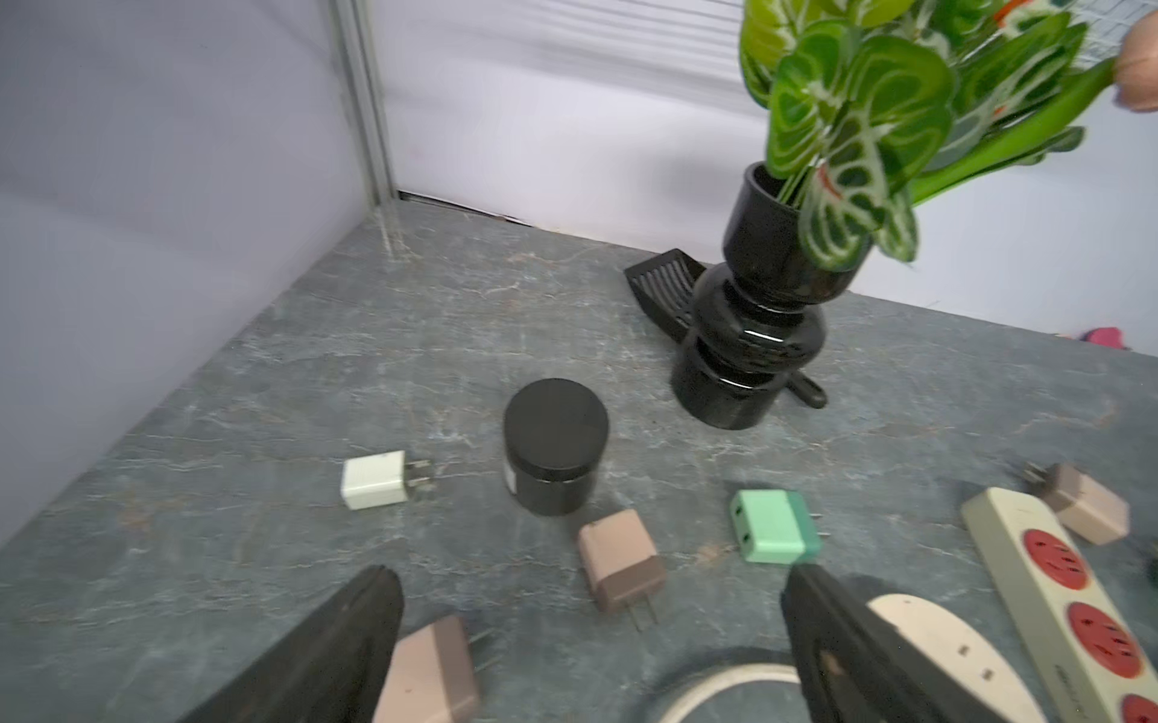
The green plug at <778, 535> measures 51 millimetres across.
The 3D distance between the socket at <1055, 570> and the green plug at <778, 535> comes to 186 millimetres.
